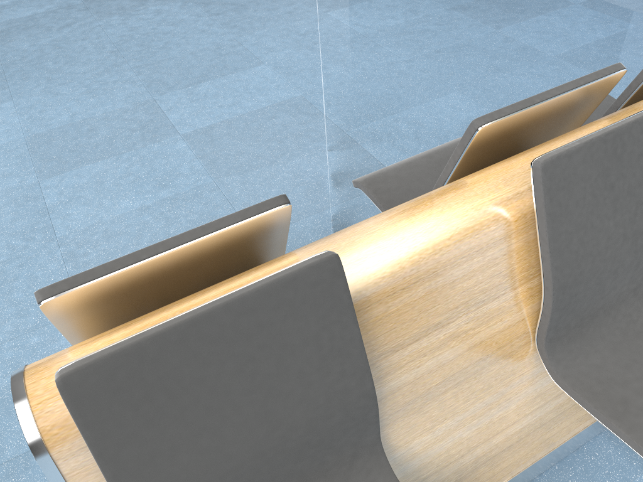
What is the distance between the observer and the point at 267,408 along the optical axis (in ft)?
3.25

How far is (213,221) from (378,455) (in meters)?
0.61

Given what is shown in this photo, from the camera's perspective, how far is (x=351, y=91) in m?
3.22

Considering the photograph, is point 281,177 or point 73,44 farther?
point 73,44

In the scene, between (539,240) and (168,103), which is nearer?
(539,240)

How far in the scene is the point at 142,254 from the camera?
3.30ft

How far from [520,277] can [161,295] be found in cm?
80

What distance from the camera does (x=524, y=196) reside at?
125cm

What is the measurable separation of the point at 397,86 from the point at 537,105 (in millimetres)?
2008

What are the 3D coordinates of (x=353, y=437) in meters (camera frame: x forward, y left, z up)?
(1.13, -0.07, -0.40)

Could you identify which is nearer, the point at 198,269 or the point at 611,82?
the point at 198,269

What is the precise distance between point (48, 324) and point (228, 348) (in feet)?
4.73

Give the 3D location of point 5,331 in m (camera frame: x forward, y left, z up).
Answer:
(2.06, 1.17, -0.34)

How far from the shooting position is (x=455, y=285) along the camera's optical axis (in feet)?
3.95

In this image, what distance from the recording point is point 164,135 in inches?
118

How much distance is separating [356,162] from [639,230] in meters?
1.55

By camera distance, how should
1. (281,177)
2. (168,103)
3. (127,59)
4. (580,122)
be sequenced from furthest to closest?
(127,59), (168,103), (281,177), (580,122)

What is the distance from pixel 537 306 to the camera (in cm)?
135

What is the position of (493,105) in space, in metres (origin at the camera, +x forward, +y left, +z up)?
(3.02, -0.93, 0.74)

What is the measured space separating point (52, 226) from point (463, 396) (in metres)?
1.98

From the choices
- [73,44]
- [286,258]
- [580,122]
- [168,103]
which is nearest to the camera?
[286,258]

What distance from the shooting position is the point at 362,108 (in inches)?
121

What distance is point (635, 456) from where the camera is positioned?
5.17ft
